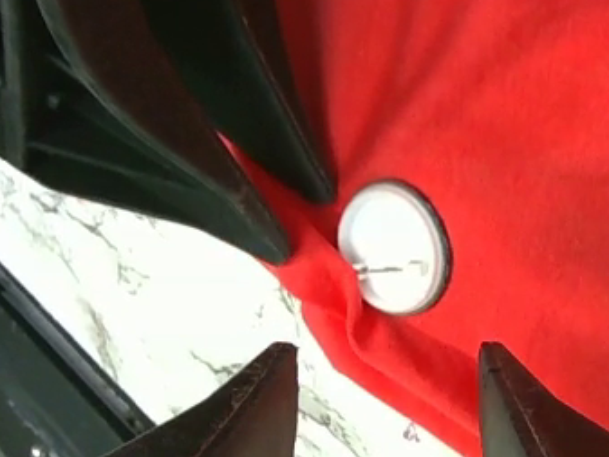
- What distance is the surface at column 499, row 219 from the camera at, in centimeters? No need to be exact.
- 19 cm
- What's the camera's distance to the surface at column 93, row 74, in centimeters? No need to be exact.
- 15 cm
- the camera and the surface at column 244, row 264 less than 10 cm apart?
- no
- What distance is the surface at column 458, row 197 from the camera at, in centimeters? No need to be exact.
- 20 cm
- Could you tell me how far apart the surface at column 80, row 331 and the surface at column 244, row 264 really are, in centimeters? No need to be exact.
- 16 cm
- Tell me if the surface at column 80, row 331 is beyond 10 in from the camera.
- yes
